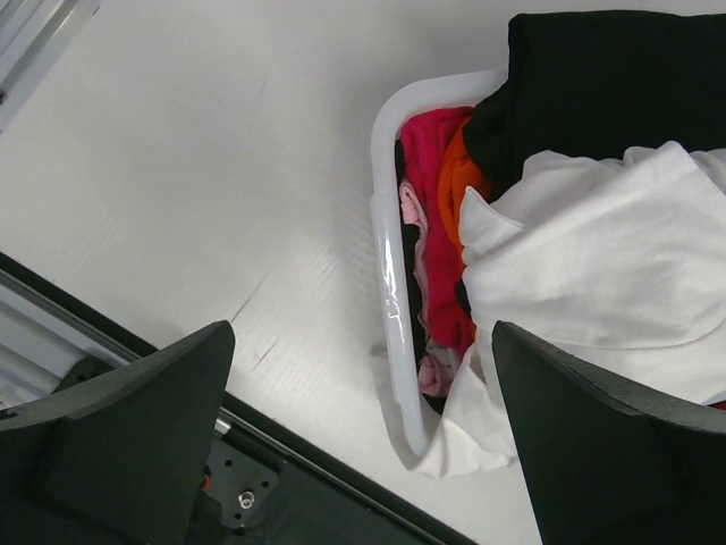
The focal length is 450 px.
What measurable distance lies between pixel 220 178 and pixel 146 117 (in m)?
0.07

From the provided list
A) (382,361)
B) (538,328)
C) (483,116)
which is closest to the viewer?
(538,328)

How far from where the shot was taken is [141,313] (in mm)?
352

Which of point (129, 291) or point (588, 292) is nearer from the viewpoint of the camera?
point (588, 292)

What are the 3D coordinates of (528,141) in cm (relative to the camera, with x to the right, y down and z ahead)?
(9.2, -7.8, 25.1)

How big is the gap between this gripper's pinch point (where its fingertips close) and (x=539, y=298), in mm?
114

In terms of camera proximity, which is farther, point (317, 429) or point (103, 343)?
point (317, 429)

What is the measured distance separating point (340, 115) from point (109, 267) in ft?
0.70

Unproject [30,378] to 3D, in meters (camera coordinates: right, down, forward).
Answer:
(-0.258, 0.076, 0.338)

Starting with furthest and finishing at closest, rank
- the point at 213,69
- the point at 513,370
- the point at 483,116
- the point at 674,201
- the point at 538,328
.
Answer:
the point at 213,69
the point at 483,116
the point at 538,328
the point at 674,201
the point at 513,370

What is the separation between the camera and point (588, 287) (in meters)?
0.21

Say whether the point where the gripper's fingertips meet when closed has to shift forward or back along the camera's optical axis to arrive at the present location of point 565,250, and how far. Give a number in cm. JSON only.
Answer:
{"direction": "forward", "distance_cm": 5.9}

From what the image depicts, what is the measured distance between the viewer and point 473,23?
0.35 m

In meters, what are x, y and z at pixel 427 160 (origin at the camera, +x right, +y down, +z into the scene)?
(0.039, -0.075, 0.282)

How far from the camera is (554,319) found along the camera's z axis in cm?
21.9

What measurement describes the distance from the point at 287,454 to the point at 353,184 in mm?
247

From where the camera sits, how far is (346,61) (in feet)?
1.10

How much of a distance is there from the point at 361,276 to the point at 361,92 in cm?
14.6

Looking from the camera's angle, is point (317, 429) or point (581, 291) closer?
point (581, 291)

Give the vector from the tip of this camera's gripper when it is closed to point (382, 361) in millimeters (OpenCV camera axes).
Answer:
(17, 56, 251)

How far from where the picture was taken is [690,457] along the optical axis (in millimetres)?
59

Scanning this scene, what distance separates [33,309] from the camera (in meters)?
0.33

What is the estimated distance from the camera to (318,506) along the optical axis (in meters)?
0.42

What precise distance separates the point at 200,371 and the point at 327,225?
0.25m

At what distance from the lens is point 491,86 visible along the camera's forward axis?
10.45 inches

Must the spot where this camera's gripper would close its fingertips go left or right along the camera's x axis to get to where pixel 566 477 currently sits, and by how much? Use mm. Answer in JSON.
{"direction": "right", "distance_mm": 45}

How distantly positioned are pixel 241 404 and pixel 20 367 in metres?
0.17
